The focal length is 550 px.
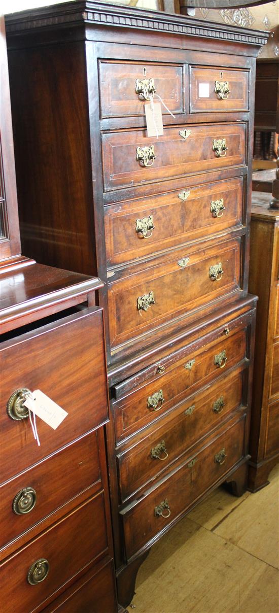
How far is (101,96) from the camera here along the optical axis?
4.32ft

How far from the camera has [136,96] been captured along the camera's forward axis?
1.41 m

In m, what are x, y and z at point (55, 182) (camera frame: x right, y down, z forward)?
(-0.22, -0.33, 1.44)

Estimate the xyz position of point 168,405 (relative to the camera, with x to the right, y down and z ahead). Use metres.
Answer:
(0.10, 0.33, 1.82)

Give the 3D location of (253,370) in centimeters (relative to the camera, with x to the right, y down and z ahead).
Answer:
(48, 27, 228)

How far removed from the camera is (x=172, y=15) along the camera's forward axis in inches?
55.8

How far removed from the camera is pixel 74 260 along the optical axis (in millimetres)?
1474

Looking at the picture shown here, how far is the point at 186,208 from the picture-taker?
1.70 meters

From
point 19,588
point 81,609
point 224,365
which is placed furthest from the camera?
point 224,365

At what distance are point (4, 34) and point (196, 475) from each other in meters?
1.57

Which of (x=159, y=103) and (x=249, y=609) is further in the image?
(x=249, y=609)

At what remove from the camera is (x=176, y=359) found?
5.83ft

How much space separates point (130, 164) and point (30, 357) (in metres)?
0.65

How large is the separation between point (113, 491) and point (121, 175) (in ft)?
3.04

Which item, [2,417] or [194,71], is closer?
[2,417]

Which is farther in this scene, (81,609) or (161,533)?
(161,533)

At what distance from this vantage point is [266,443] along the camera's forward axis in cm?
237

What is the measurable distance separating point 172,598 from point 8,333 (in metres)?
1.20

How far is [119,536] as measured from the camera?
172 cm

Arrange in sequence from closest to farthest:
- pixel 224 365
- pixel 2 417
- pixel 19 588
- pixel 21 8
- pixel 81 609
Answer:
pixel 2 417
pixel 19 588
pixel 81 609
pixel 21 8
pixel 224 365

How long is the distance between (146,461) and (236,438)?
0.61 meters

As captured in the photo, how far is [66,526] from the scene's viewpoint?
51.9 inches

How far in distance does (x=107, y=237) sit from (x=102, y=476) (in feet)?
2.04
